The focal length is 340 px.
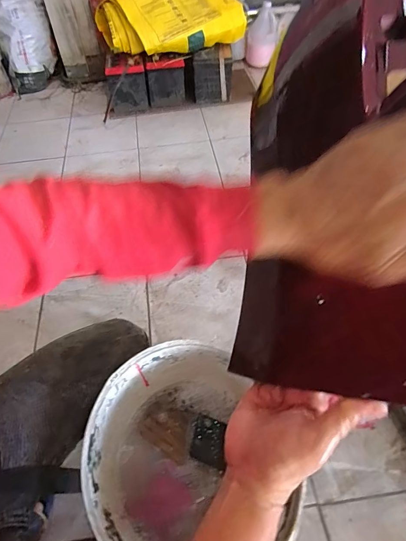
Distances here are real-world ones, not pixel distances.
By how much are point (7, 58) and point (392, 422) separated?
6.224 ft

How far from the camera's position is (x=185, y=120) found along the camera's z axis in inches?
58.00

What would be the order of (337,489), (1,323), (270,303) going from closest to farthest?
1. (270,303)
2. (337,489)
3. (1,323)

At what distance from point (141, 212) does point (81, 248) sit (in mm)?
58

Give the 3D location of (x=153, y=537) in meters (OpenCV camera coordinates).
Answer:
(-0.082, 0.413, 0.585)

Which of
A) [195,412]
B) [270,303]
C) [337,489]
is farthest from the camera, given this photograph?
[337,489]

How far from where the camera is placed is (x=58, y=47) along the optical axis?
4.862 ft

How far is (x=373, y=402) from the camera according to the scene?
0.961ft

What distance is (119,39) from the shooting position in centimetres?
124.7

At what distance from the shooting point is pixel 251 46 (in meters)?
1.66

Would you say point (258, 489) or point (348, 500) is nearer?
point (258, 489)

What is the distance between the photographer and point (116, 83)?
132.3cm

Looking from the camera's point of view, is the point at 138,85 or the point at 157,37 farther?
the point at 138,85

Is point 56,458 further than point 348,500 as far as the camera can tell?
No

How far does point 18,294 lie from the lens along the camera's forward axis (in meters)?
0.29

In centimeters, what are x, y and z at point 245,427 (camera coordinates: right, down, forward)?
(3.8, 14.5, 34.7)

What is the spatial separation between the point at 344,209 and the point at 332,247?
27mm

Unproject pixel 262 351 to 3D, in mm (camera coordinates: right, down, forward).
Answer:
(60, 81, 373)

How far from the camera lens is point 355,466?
0.76 m

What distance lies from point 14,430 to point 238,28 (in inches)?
60.22

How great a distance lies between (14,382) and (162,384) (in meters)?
0.26

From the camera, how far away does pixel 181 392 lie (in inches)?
27.18

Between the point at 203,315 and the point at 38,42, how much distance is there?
145.8 centimetres
